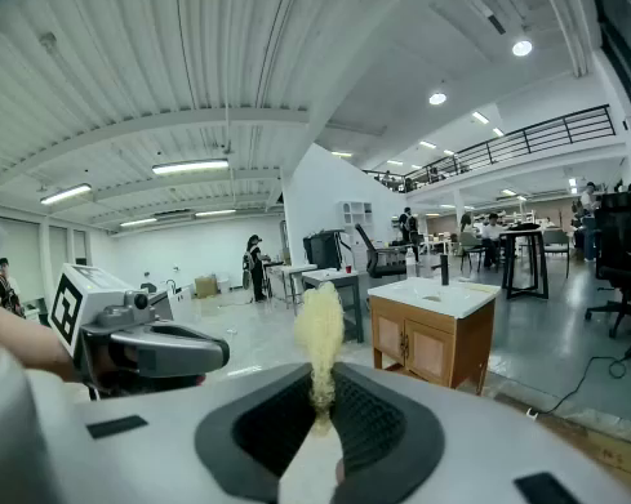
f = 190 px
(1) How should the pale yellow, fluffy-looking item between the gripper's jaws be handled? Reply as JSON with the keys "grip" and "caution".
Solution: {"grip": "gentle, closing the jaws slowly around the narrow lower end", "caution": "avoid crushing the fluffy upper part or brushing it against anything"}
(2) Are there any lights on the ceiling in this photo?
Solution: Yes, several lights are on the ceiling.
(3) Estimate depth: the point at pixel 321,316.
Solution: The depth is 0.12 m.
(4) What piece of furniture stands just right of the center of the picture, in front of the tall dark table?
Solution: A wooden cabinet with a white top
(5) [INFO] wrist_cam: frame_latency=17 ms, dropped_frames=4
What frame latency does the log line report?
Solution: 17 ms
